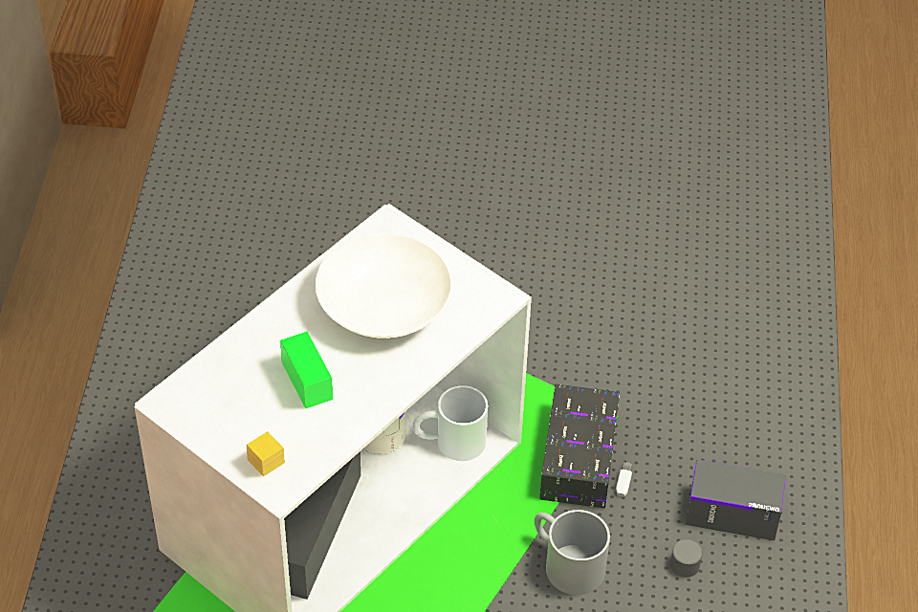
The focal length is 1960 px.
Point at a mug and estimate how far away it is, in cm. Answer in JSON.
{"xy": [458, 423], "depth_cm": 278.6}
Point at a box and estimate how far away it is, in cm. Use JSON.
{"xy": [579, 446], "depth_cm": 280.5}
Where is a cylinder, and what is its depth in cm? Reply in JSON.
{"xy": [686, 557], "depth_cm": 271.8}
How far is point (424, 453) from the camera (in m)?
2.858
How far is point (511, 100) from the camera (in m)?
3.364
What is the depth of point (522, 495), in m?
2.821
